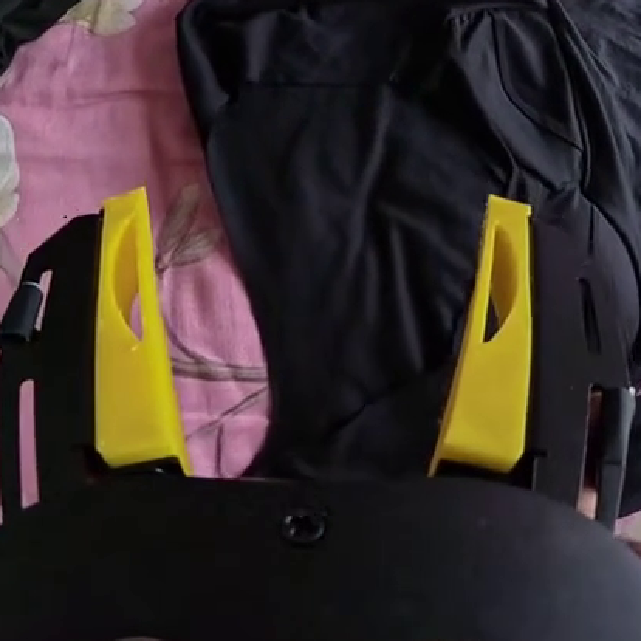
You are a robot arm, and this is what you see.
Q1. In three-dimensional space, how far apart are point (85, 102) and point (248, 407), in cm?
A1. I'd say 21.6 centimetres.

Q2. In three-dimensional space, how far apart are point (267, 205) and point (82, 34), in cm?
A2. I'd say 18.2 centimetres.

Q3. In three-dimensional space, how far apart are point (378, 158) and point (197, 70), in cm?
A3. I'd say 13.1 centimetres.

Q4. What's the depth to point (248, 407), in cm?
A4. Its depth is about 25.0 centimetres.

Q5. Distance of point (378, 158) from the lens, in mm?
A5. That's 272 millimetres.

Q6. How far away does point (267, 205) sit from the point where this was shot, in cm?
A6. 25.2 centimetres or so.

